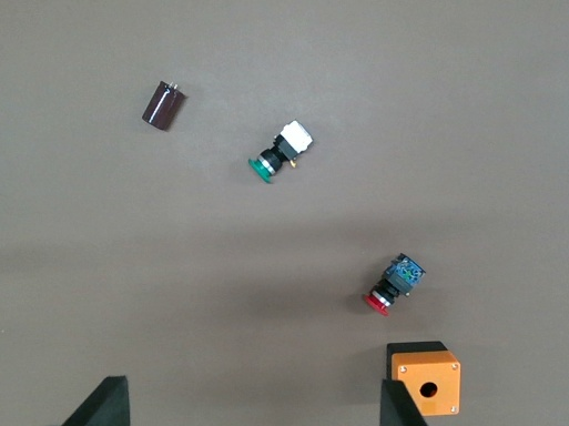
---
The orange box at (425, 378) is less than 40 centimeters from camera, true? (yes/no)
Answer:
No
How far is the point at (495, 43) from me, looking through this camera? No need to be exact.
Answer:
53 centimeters
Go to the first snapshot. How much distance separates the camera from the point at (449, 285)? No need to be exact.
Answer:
57 centimeters
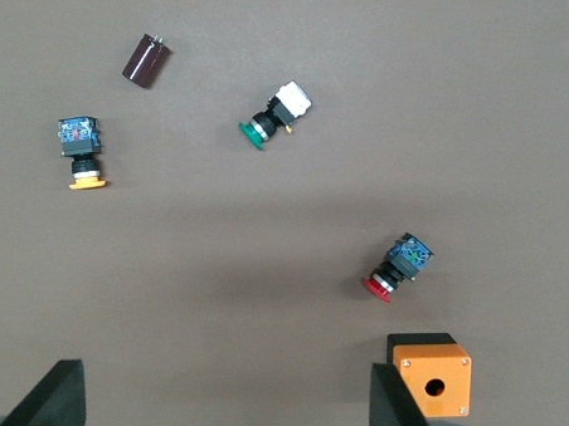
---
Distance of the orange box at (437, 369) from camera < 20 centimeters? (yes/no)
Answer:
No
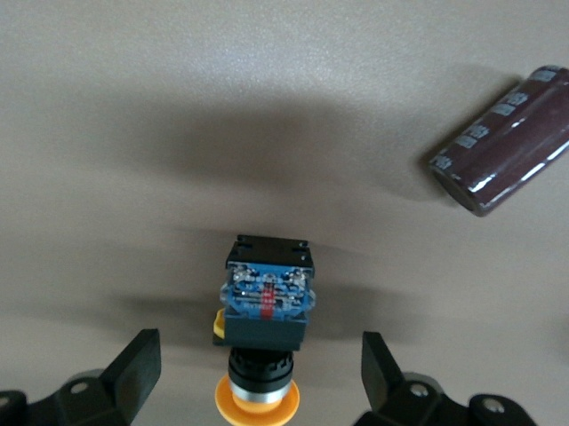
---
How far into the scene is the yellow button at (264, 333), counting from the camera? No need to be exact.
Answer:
14 centimeters
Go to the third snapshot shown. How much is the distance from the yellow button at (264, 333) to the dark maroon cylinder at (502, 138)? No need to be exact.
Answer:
11 centimeters
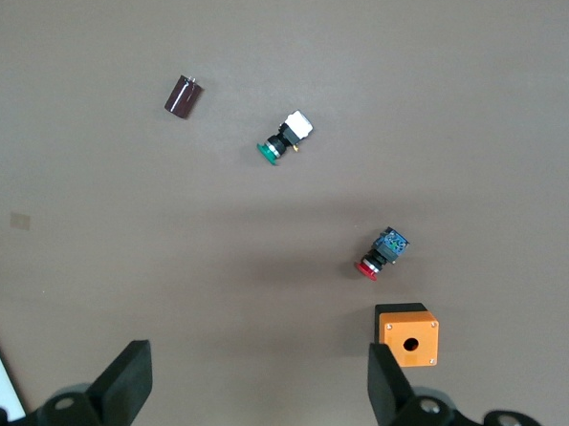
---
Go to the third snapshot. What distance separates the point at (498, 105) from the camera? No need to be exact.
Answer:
13 centimeters
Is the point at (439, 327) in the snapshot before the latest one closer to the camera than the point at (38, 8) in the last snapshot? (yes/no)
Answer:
Yes
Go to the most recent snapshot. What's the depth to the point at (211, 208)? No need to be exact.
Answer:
56 centimeters
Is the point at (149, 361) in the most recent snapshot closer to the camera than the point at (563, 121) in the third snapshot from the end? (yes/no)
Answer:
Yes
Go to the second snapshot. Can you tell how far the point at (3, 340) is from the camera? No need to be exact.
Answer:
59 centimeters
